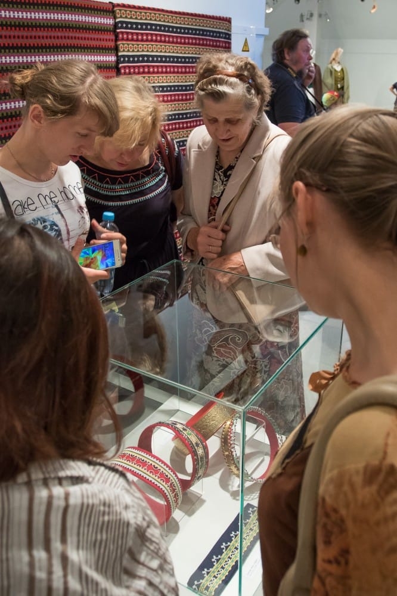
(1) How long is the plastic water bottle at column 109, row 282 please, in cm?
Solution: 23.6 centimeters
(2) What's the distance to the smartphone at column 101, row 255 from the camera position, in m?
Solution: 2.123 meters
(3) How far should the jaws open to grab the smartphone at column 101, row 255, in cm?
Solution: 6.4 centimeters
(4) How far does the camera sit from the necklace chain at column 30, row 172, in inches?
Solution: 77.4 inches
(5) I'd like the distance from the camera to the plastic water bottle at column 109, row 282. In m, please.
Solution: 2.305 meters
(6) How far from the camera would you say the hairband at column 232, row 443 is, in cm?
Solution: 181.5 centimeters
